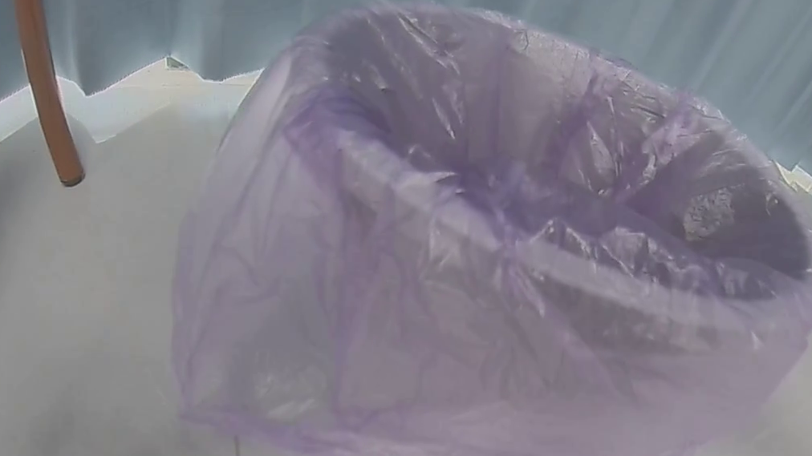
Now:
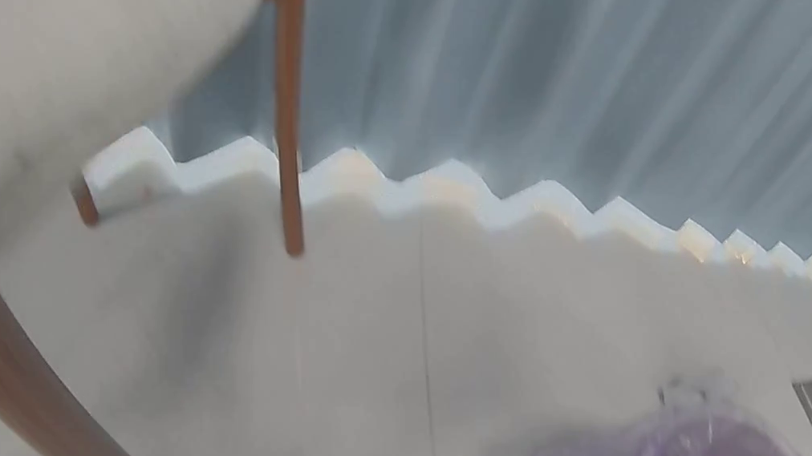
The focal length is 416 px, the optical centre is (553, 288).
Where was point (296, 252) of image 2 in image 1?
[73, 180]
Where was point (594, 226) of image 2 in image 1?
hidden
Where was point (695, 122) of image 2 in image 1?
out of view
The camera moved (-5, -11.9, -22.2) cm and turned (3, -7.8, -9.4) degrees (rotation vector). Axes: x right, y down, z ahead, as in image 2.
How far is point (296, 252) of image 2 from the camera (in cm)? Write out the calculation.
Match in image 1: (73, 180)
Lens distortion: too large to triangulate
Estimated depth: about 55.1 cm
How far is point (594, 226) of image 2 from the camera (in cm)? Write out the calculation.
Match in image 1: hidden, so can't triangulate
Estimated depth: about 91.7 cm
